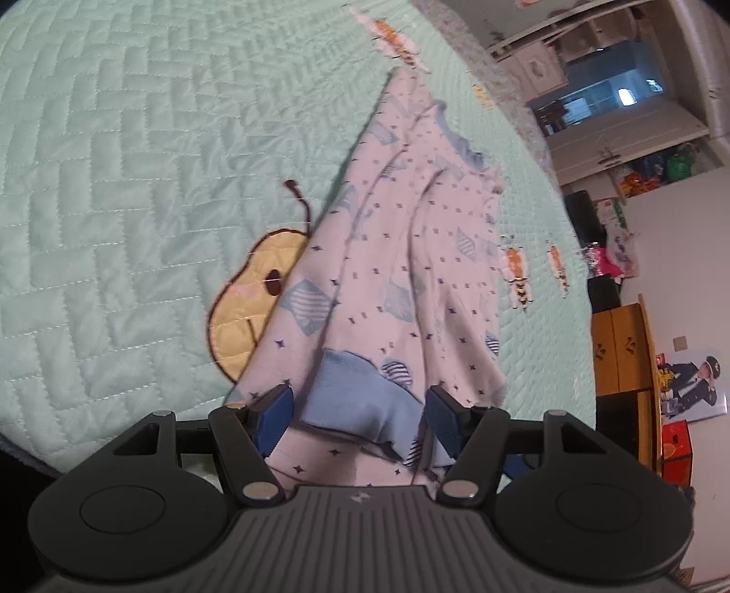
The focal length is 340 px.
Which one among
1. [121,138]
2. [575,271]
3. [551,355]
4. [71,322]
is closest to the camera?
[71,322]

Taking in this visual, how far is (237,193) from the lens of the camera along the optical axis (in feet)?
0.538

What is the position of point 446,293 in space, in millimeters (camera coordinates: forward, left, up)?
(248, -66, 12)

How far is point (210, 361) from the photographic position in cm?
13.5

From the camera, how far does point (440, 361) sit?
0.221m

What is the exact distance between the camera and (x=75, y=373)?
0.093m

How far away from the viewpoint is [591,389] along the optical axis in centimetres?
65.5

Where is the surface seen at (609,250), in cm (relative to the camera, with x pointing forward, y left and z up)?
(168.8, -157.4, 37.2)

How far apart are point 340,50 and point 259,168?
0.718 ft

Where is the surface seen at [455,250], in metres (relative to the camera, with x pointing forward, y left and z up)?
(0.287, -0.085, 0.052)

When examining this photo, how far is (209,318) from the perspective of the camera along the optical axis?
14.0cm

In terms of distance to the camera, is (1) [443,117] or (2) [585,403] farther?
(2) [585,403]

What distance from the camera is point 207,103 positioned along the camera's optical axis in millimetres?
160

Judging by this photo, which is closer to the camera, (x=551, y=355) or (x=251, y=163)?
(x=251, y=163)

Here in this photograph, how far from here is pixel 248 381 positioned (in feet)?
0.463

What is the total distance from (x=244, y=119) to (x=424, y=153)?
18.1cm

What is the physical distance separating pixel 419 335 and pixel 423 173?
15.2 centimetres

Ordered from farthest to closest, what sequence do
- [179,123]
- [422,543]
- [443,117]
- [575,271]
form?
[575,271] → [443,117] → [179,123] → [422,543]

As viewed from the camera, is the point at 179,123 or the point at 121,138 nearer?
the point at 121,138

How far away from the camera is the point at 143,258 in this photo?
0.405ft

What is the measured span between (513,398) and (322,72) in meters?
0.372

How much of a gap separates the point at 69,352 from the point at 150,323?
38mm

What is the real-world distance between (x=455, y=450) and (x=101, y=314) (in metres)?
0.143
